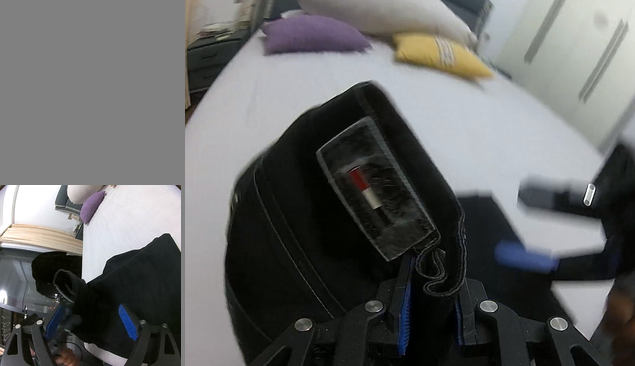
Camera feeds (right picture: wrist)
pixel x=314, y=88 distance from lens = 561 millimeters.
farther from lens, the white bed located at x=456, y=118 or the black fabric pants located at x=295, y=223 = The white bed.
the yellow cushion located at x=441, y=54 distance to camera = 943 millimeters.
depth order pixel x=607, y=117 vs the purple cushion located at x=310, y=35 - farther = Pixel x=607, y=117.
